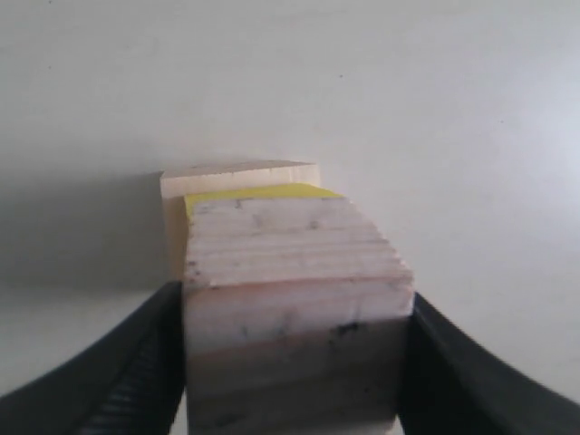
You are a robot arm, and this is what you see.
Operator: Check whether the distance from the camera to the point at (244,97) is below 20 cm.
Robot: no
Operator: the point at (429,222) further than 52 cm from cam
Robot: no
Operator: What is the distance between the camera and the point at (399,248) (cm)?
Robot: 33.3 cm
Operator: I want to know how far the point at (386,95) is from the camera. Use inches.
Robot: 12.5 in
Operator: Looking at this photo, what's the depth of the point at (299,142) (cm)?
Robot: 30.5 cm
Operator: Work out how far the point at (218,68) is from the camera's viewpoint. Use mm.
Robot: 286 mm
